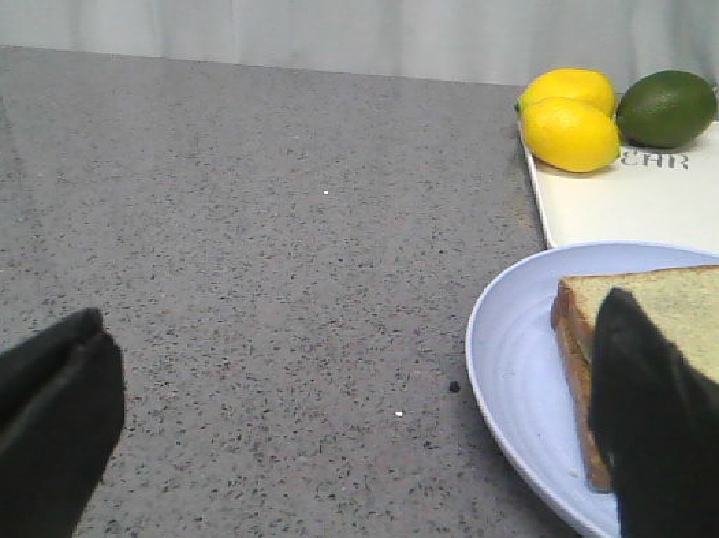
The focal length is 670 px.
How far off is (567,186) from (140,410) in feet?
1.167

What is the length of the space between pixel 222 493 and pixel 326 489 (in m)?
0.043

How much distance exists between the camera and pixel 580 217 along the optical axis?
0.483 metres

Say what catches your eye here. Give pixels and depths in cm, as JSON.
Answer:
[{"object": "bread", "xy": [701, 332], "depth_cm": 31.2}]

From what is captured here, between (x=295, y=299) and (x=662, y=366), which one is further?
(x=295, y=299)

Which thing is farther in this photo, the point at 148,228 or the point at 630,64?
the point at 630,64

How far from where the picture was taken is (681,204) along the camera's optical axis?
50.3 centimetres

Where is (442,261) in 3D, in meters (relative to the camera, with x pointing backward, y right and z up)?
(-0.436, 0.054, 0.005)

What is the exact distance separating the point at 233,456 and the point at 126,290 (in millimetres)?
144

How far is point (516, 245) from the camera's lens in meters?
0.454

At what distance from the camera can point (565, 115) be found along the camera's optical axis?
0.509 metres

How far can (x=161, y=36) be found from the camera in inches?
28.67

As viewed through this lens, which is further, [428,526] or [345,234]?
[345,234]

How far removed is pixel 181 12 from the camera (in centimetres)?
70.9

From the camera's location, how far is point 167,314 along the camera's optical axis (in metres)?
0.383

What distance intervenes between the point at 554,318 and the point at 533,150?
0.675 ft

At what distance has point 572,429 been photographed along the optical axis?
320mm

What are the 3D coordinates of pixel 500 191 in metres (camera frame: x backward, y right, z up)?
(-0.516, 0.110, 0.060)
